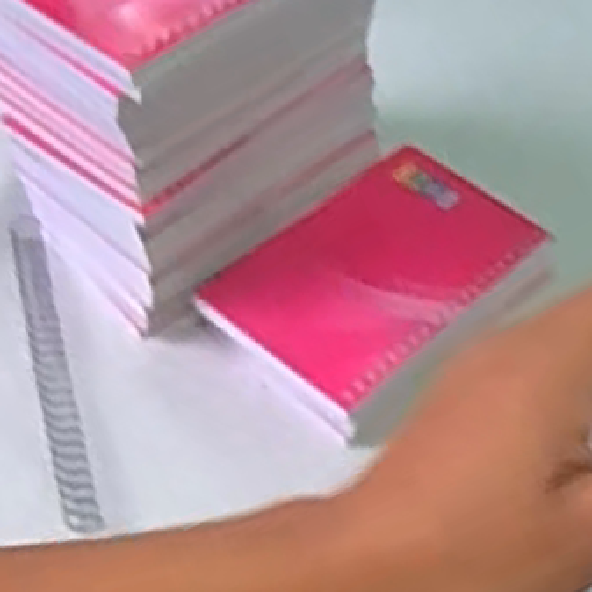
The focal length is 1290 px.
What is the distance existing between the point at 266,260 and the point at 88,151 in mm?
97

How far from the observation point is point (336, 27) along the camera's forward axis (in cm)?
49.7

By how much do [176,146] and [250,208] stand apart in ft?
0.203

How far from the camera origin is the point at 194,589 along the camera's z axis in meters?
0.339

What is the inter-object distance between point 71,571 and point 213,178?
0.182 meters

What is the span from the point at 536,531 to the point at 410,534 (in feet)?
0.103

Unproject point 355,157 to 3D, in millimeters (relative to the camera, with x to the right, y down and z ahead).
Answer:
(26, -60, 549)

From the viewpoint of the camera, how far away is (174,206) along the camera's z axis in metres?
0.473

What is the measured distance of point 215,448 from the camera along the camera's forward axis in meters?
0.495

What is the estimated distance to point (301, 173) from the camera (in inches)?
20.64

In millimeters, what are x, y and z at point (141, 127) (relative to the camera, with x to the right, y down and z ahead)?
(-53, -58, 438)

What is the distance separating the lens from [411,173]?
553 mm

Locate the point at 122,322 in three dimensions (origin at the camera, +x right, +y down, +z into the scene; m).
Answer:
(-0.070, 0.010, 0.518)

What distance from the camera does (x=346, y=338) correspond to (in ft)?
1.619

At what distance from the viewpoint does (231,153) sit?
48.4cm

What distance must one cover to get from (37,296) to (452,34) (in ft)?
0.865

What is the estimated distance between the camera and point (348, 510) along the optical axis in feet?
1.133

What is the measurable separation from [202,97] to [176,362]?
0.383 ft
